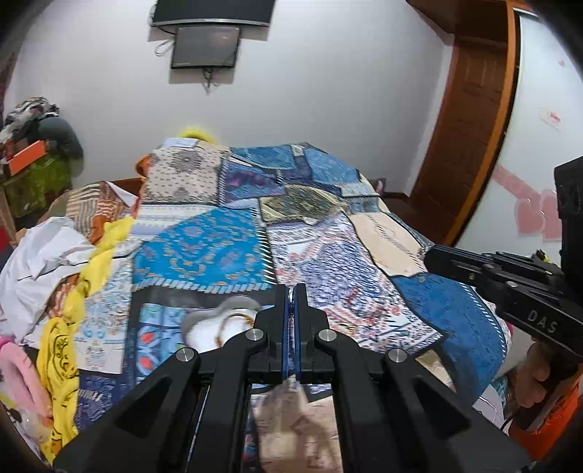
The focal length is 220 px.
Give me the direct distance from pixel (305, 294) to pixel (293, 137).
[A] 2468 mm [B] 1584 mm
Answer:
B
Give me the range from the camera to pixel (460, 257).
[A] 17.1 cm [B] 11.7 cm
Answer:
B
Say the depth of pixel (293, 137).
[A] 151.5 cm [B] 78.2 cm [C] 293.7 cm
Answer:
A
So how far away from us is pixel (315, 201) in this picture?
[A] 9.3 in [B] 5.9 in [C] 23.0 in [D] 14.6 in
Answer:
C
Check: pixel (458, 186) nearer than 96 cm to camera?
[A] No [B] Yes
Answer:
A
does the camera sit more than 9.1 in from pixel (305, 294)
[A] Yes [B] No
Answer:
B
